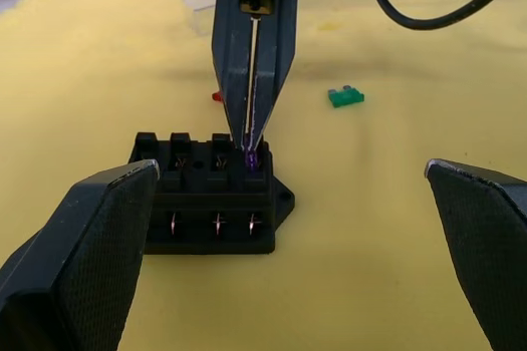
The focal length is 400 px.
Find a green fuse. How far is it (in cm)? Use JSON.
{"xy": [349, 96], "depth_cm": 22.8}
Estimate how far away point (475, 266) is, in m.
0.081
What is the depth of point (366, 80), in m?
0.244
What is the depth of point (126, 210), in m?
0.080
